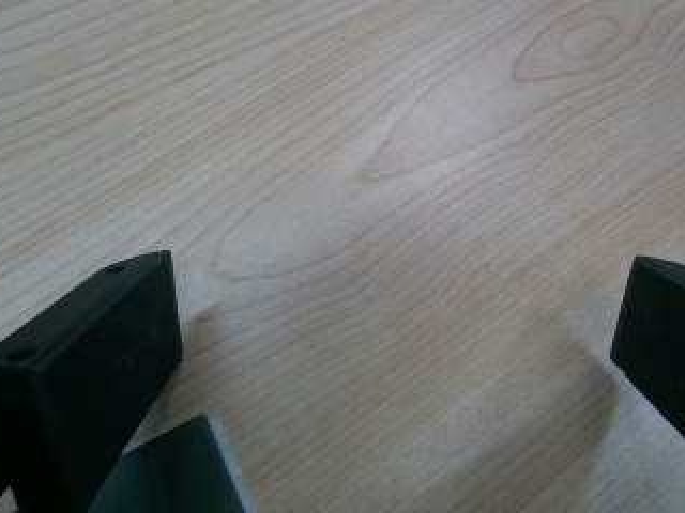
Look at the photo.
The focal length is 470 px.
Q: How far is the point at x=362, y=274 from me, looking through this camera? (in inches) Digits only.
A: 4
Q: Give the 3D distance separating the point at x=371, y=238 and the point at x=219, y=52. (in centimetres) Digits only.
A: 7
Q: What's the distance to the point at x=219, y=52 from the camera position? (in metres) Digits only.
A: 0.14
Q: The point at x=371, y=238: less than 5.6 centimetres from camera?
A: no
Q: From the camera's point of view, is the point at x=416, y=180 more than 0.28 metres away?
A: no
